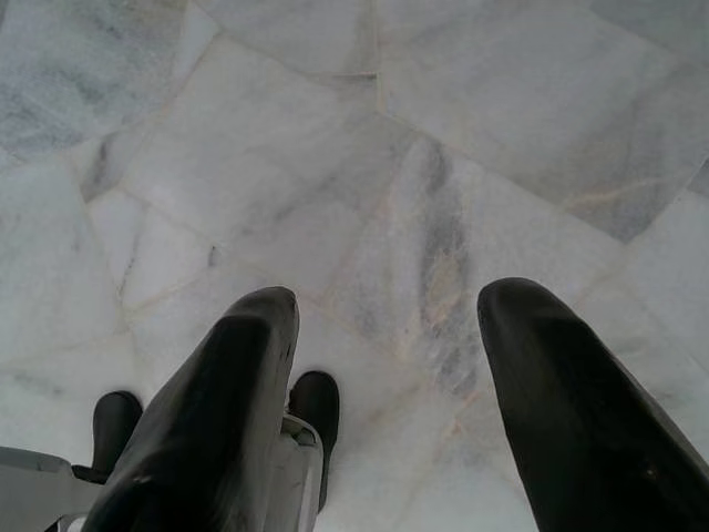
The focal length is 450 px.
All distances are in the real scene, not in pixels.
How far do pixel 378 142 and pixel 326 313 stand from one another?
0.281m

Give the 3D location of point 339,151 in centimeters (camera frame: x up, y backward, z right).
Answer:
(17.3, -71.3, -2.4)

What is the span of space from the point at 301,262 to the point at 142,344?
26.5cm

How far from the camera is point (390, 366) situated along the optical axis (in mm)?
647

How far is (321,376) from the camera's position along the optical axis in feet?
2.117

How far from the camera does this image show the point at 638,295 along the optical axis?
0.659m

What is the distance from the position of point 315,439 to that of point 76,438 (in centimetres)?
49.0

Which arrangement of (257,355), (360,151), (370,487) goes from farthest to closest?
(360,151) → (370,487) → (257,355)

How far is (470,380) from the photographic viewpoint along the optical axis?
639mm

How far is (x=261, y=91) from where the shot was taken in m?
0.739

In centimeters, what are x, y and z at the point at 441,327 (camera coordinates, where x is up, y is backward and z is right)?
(-9.8, -65.5, 12.7)

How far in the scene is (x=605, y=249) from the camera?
672mm

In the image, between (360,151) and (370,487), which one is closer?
(370,487)

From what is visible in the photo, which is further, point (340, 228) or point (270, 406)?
point (340, 228)

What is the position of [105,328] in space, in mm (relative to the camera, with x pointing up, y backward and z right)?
(-103, -673, -374)

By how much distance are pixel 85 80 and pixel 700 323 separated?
104.3cm

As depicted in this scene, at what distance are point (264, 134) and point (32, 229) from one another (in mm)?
396

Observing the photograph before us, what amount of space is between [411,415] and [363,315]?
0.156 metres

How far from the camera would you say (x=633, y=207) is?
68.3 centimetres

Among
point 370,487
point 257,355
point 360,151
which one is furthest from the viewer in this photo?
point 360,151

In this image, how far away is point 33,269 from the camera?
69.6 centimetres

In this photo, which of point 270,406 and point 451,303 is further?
point 451,303

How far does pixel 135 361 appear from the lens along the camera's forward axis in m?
0.660
